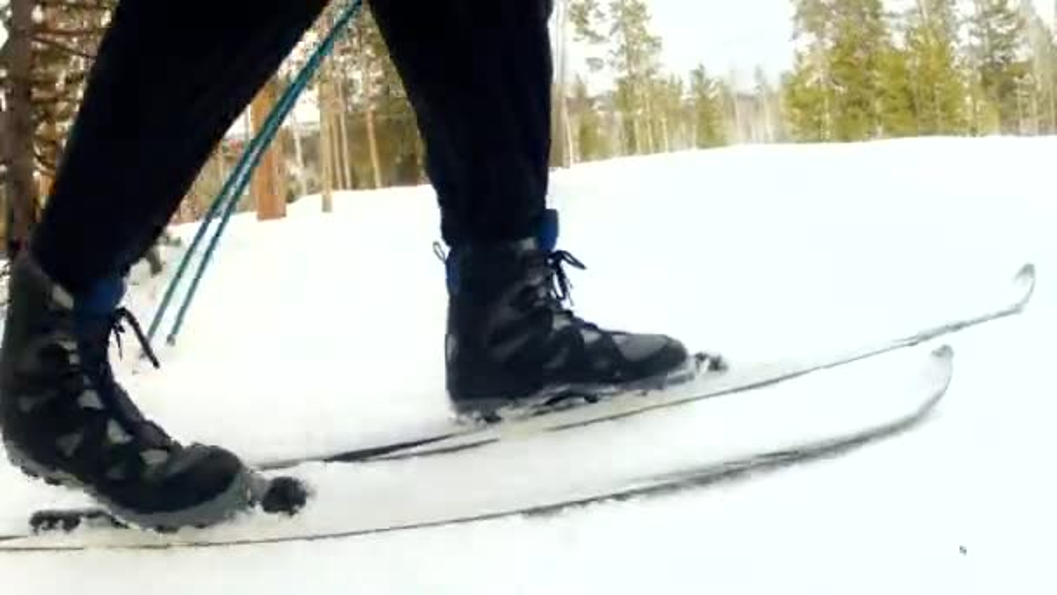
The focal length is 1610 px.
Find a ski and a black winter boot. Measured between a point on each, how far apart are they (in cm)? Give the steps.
Ski: at (670, 395), depth ≈ 210.1 cm
Black winter boot: at (538, 333), depth ≈ 205.2 cm
Difference in the image plane ≈ 19.1 cm
Depth difference = 210.1 − 205.2 = 4.9 cm
Distance = √(difference in the image plane² + depth difference²) = √(19.1² + 4.9²) = 19.7 cm
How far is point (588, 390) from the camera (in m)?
2.07
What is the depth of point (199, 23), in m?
1.68
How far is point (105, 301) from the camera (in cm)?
176.3
